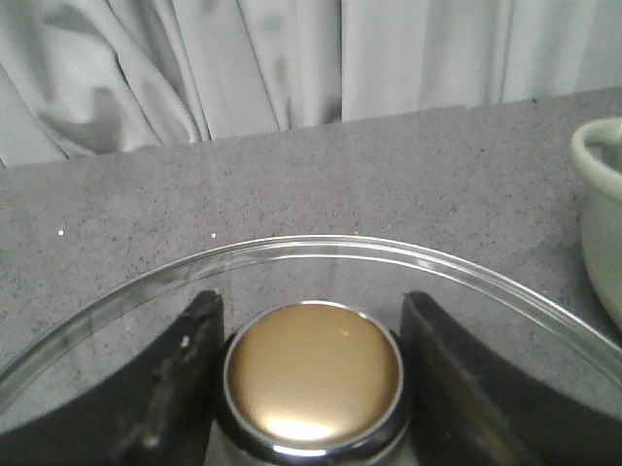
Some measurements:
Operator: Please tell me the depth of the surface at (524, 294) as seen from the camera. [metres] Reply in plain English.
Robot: The depth is 0.199 m.
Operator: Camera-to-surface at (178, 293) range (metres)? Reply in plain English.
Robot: It's roughly 0.224 m from the lens.
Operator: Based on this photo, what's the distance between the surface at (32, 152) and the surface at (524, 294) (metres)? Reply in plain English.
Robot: 0.522 m
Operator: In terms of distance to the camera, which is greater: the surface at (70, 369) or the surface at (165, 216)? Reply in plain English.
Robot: Looks like the surface at (165, 216).
